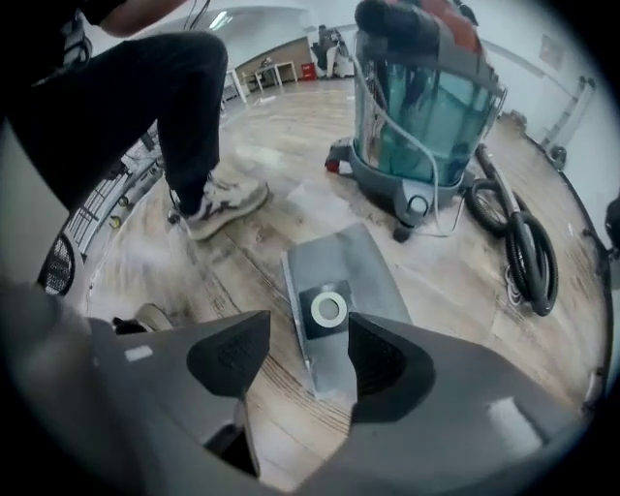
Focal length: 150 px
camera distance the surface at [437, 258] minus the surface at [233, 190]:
-3.8 in.
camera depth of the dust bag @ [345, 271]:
11.1 in.
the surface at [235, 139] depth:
32.6 in.
